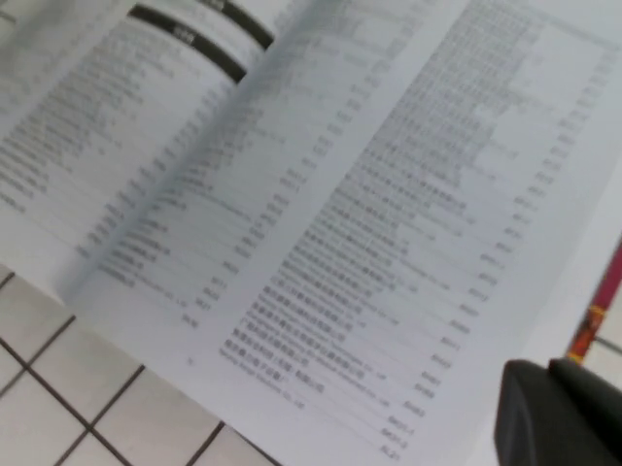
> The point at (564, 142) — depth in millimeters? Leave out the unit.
280
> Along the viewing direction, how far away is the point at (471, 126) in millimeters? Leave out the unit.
289
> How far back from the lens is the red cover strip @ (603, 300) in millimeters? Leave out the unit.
248
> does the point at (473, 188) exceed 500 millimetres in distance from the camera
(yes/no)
no
